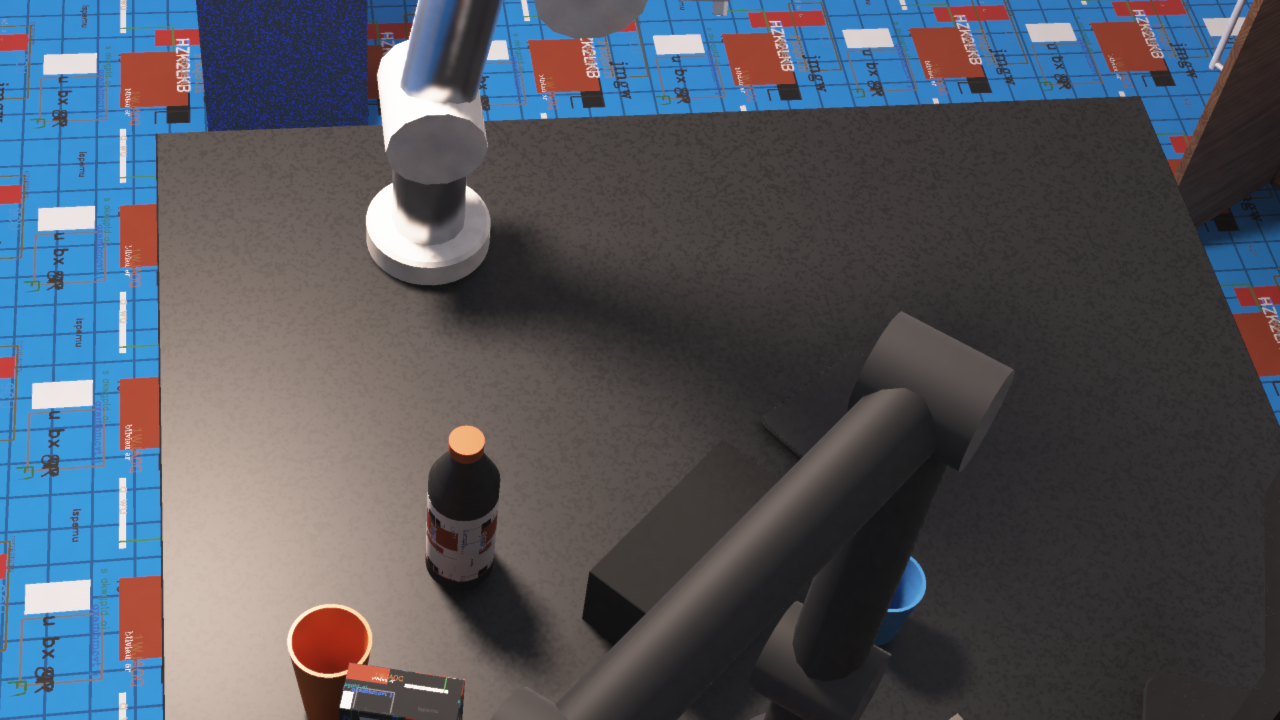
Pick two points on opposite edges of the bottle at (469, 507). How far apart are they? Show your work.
Real size ≈ 6.0 cm
Edge pixels: (427, 506), (497, 509)
Apparent size = sqrt((497 - 427)^2 + (509 - 506)^2) = 70 px
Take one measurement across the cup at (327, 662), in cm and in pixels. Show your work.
Real size ≈ 6.3 cm
Edge pixels: (292, 662), (367, 662)
Apparent size = 367 - 292 = 75 px
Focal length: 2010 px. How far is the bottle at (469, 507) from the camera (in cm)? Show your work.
Depth = focal length * real size / apparent size = 2010 * 6.0 / 70 = 172.3 cm
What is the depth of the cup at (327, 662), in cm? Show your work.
Depth = focal length * real size / apparent size = 2010 * 6.3 / 75 = 168.8 cm
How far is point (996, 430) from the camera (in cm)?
199.0
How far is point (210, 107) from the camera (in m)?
3.19
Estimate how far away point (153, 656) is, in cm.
269.0
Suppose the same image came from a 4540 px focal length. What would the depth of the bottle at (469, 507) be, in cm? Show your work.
Depth = focal length * real size / apparent size = 4540 * 6.0 / 70 = 389.1 cm
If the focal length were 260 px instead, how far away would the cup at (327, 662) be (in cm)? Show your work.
Depth = focal length * real size / apparent size = 260 * 6.3 / 75 = 21.8 cm
